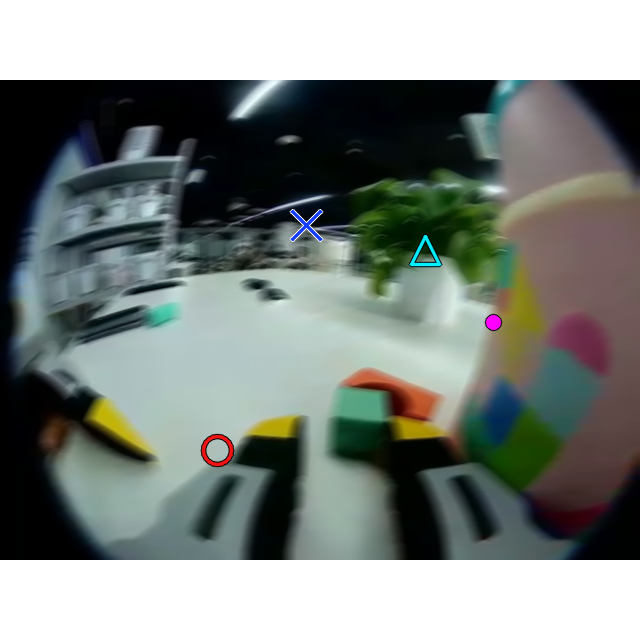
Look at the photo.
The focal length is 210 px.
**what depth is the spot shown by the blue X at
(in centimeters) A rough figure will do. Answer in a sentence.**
The camera's distance to the spot shown by the blue X comes out to 522 centimeters.

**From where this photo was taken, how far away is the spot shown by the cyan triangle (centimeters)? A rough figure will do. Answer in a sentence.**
Relative to the camera, the spot shown by the cyan triangle sits at a depth of 32 centimeters.

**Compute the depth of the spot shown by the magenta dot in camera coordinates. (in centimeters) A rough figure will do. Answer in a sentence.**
In this image, the depth of the spot shown by the magenta dot is roughly 8 centimeters.

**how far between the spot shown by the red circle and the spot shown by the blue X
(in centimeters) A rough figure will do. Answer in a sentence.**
Between the spot shown by the red circle and the spot shown by the blue X, the distance is 587 centimeters.

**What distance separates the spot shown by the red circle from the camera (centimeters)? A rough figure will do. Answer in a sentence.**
The distance between the lens and the spot shown by the red circle is 9 centimeters.

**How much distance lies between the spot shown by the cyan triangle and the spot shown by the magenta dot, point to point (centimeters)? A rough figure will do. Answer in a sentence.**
The straight-line distance between the spot shown by the cyan triangle and the spot shown by the magenta dot is 28 centimeters.

